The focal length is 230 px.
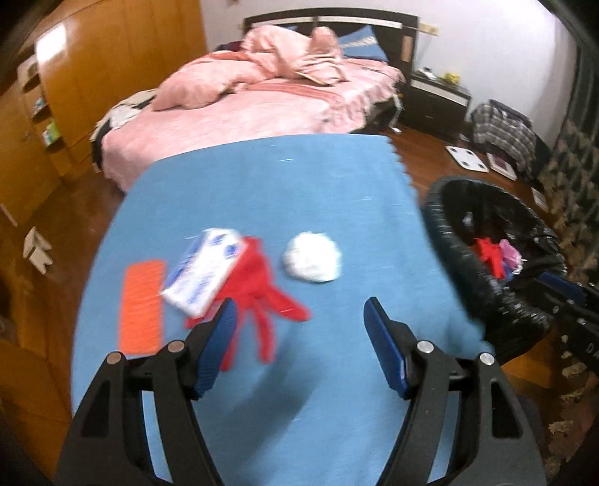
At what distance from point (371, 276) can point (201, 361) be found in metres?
0.230

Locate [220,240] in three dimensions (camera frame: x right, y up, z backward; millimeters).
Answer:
(-90, 6, -247)

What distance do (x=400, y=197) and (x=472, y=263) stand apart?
0.167 meters

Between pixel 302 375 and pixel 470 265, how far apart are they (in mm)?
229

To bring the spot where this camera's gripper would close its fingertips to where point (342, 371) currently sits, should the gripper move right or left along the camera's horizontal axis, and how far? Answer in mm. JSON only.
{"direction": "right", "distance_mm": 42}

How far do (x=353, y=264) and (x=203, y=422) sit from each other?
0.833ft

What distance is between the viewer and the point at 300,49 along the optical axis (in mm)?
869

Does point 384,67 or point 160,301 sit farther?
point 384,67

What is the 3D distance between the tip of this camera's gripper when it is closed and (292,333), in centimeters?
11.5

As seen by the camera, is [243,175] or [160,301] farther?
[243,175]

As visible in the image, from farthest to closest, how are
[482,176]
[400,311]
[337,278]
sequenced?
[482,176] → [337,278] → [400,311]

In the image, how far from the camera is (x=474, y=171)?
124.1 centimetres

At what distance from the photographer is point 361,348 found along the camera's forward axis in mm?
215

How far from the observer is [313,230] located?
0.311 metres

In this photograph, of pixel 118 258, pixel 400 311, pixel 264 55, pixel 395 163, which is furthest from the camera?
pixel 264 55

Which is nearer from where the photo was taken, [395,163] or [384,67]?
[395,163]

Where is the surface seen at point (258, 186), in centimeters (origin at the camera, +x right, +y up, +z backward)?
(-7.1, 9.8, -37.3)

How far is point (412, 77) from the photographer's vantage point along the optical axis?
1256 millimetres

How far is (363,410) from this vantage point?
0.175 metres

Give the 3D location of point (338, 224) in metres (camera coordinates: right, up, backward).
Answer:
(0.052, 0.030, -0.315)

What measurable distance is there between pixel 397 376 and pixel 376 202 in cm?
30.8

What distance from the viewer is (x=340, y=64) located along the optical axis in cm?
90.2

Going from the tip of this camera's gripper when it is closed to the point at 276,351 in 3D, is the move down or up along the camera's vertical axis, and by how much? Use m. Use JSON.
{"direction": "down", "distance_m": 0.074}

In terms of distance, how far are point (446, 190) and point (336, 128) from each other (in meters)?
0.679

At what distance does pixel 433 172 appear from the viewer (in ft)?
4.019

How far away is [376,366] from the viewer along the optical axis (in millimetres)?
201

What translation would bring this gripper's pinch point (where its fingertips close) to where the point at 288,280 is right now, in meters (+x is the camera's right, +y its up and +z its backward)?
(-0.014, -0.006, -0.137)
